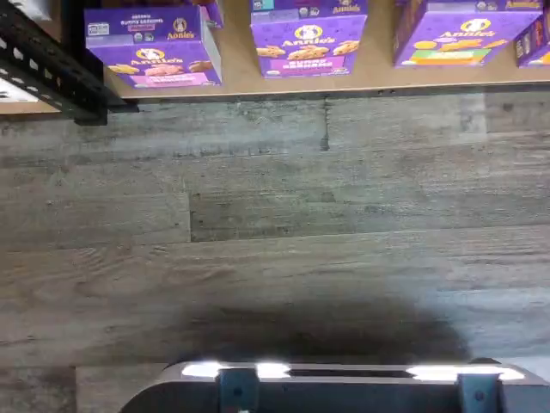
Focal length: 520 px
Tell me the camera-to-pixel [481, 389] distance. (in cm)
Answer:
49.7
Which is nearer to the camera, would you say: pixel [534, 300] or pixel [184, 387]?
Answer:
pixel [184, 387]
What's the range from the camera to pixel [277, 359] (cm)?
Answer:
85.2
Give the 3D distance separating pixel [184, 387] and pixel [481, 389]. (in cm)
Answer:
29.0
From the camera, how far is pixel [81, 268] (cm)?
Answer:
87.5
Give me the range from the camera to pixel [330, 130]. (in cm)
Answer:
87.6
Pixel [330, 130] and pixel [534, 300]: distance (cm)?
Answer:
43.1
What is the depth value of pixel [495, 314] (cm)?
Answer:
84.3
